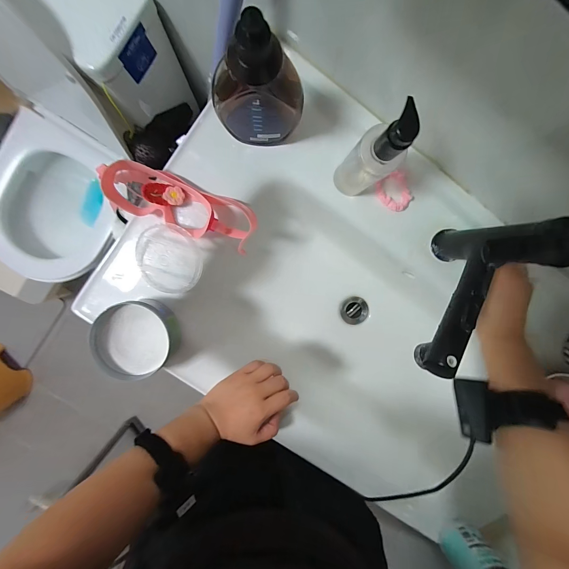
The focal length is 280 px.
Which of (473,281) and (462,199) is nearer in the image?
(473,281)

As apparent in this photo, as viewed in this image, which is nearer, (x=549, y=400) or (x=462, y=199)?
(x=549, y=400)

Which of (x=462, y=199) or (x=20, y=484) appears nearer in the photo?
(x=462, y=199)

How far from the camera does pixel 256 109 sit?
307mm

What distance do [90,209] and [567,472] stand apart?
4.244 ft

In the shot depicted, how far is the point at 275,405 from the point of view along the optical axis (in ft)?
1.287

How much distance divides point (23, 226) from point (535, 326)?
1340mm

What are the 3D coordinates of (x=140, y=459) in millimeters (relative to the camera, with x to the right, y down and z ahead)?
(-159, 193, 308)

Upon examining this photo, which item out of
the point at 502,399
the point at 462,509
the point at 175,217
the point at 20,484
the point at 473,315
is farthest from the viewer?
the point at 20,484

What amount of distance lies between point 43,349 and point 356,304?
5.015 ft

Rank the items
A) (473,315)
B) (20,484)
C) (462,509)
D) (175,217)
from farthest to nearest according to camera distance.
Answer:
(20,484), (462,509), (175,217), (473,315)

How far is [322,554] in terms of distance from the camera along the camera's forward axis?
362mm

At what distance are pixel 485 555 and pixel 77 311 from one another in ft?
2.351

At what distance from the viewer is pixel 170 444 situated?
1.135 ft

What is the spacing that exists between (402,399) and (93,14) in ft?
2.897

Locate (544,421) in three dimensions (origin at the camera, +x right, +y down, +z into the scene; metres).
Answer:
(0.276, 0.145, 0.296)

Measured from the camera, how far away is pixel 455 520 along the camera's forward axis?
1.558 feet

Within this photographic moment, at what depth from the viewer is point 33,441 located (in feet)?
3.804

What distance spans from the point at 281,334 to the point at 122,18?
2.063 feet

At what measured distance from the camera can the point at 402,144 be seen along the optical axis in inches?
9.70

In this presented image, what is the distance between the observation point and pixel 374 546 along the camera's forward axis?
1.455 feet

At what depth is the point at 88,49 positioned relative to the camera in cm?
47.8

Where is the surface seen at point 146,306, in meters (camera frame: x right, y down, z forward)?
(-0.185, 0.029, 0.376)
